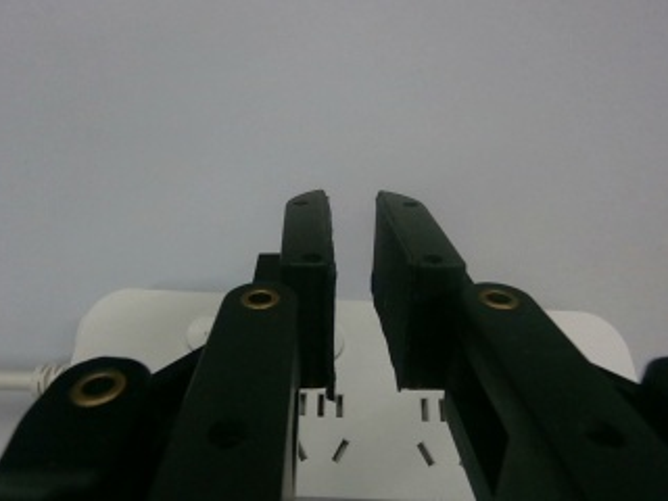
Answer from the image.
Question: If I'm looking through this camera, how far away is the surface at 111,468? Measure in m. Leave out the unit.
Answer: 0.050

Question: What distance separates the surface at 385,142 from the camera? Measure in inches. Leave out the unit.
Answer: 9.8

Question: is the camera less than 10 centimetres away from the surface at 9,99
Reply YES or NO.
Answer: NO.

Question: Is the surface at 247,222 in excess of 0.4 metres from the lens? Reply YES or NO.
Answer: NO.

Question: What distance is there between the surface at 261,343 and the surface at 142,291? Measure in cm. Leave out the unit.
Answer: 12.0

